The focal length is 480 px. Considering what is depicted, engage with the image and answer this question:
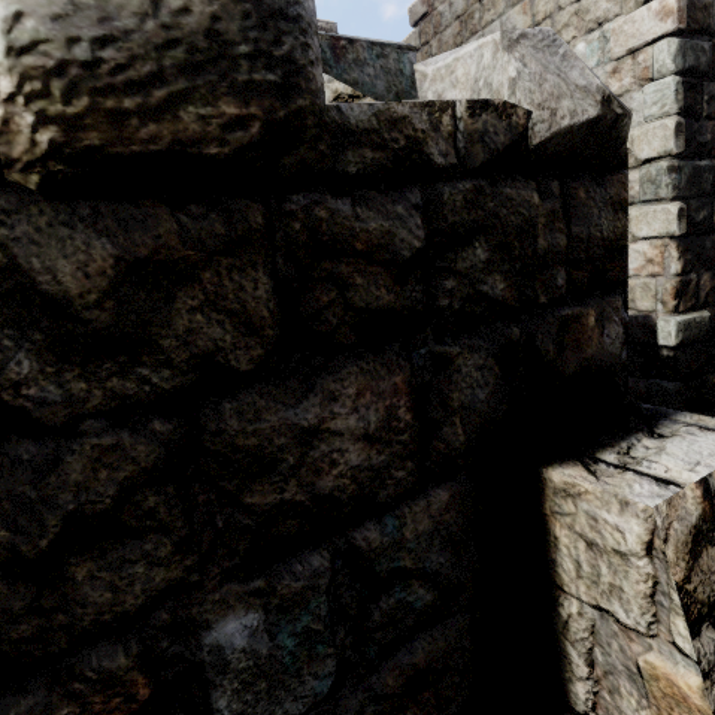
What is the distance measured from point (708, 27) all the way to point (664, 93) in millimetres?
895

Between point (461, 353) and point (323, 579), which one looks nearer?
point (323, 579)

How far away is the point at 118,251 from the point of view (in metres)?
0.97

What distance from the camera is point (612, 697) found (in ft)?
5.27

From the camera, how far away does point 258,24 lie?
973 mm

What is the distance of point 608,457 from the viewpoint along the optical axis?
1.66 meters

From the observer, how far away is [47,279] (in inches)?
35.9

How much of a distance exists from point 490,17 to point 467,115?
23.4 feet

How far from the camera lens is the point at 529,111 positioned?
1.55 m

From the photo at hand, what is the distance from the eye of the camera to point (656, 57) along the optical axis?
4859mm

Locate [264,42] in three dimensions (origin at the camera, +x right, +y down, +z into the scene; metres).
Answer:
(-0.20, -0.67, 0.98)

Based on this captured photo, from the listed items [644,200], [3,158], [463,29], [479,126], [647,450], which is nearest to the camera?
[3,158]

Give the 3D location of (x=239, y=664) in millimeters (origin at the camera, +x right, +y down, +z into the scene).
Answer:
(-297, 771, 1243)

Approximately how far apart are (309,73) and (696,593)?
67.7 inches

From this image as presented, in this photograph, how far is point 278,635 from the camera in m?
1.29

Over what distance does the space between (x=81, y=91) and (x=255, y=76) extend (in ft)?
1.11

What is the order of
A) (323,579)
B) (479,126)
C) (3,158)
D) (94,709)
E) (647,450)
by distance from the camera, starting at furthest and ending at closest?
(647,450)
(479,126)
(323,579)
(94,709)
(3,158)

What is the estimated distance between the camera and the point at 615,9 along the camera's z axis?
5168mm

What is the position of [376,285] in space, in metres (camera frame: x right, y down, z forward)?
(0.05, -0.20, 1.32)

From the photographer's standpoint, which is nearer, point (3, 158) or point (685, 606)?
point (3, 158)

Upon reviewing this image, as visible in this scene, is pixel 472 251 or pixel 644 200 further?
pixel 644 200

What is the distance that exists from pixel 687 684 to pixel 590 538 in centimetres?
42

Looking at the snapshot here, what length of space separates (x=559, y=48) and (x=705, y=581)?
1765 mm
